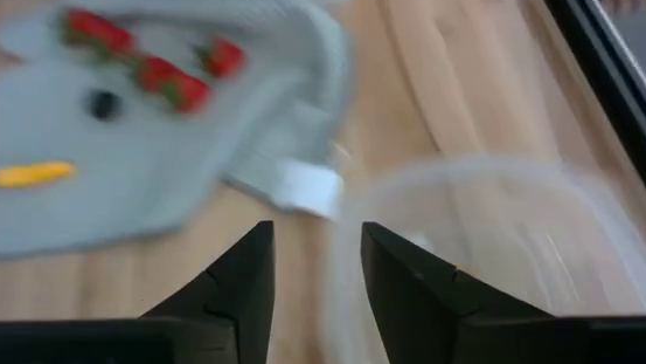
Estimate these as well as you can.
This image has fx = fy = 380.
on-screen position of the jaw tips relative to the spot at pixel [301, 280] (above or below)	above
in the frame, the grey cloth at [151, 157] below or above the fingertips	above
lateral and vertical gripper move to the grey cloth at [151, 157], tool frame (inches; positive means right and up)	-4.8, -1.5
